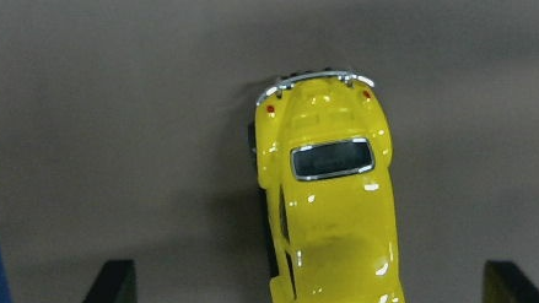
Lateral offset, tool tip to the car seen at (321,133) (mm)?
7 mm to the right, more or less.
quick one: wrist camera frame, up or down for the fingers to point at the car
Up from the camera's view.
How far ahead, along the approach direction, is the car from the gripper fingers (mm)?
28 mm along the approach axis.
